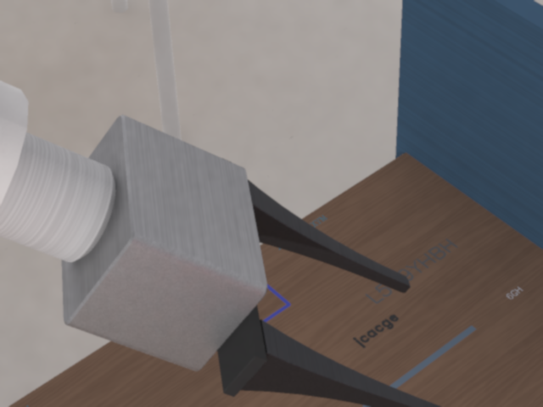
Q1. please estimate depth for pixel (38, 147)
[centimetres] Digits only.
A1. 55.6

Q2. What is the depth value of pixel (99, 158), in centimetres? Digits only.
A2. 60.0

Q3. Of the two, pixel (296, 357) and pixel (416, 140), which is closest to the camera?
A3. pixel (296, 357)

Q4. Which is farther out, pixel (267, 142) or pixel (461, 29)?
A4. pixel (267, 142)

